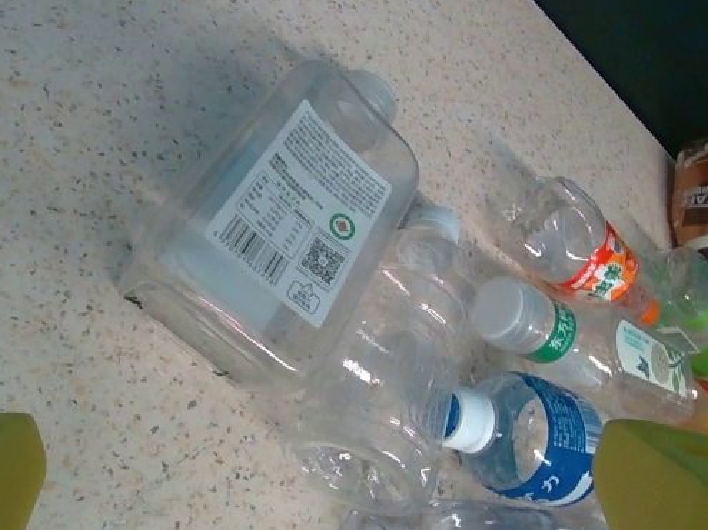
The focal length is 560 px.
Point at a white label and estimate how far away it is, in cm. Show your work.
Location: (298, 219)
Endpoints: (252, 169), (360, 252)
Size in the image = √((360 − 252)² + (252 − 169)²) = 136 px
True size ≈ 5.8 cm
Depth = focal length × true size ÷ size in the image = 560 × 5.8 ÷ 136 = 23.9 cm
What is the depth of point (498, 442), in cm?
26.9
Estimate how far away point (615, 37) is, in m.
0.498
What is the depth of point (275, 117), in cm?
23.4
